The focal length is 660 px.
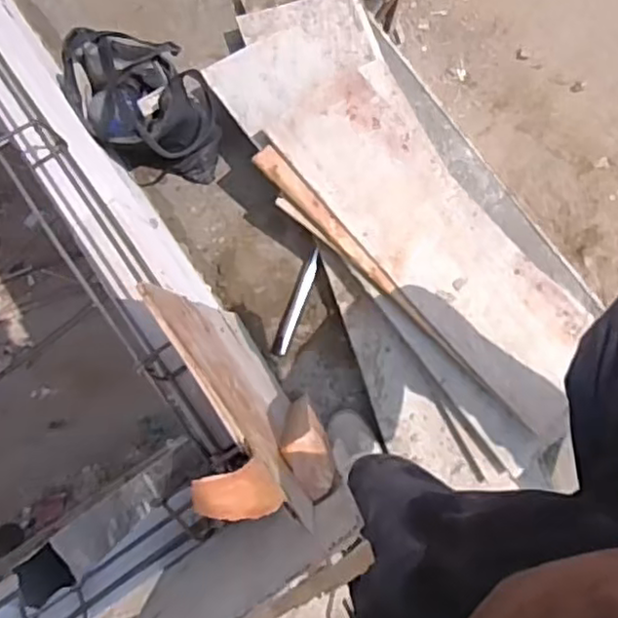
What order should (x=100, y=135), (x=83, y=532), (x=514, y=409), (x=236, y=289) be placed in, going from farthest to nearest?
(x=236, y=289) → (x=514, y=409) → (x=100, y=135) → (x=83, y=532)

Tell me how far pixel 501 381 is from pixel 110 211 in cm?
70.5

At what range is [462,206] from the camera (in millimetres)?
1203

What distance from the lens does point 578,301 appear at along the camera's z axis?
4.130ft

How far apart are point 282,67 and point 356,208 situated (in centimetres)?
30.9

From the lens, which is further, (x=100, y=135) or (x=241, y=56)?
(x=241, y=56)

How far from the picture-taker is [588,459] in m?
0.67

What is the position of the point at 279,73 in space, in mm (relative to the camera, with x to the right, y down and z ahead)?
(-55, -442, 1178)

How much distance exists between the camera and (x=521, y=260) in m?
1.20

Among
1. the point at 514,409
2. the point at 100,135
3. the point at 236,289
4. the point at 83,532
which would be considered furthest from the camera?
the point at 236,289

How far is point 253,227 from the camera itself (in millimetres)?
1272

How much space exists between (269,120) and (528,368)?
61.8cm

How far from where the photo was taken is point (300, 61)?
1209mm

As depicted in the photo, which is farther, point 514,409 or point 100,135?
point 514,409

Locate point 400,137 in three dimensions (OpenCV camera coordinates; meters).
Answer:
(0.170, -0.318, 1.184)

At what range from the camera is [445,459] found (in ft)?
3.93

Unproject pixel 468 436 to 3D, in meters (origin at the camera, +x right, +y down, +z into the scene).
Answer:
(0.275, 0.213, 1.183)

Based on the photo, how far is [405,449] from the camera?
1.20 meters

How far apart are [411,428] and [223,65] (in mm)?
735

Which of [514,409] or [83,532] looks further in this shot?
[514,409]

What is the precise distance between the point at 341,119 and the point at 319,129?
0.05 meters

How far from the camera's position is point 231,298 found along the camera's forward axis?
1265 millimetres

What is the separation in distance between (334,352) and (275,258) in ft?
0.69
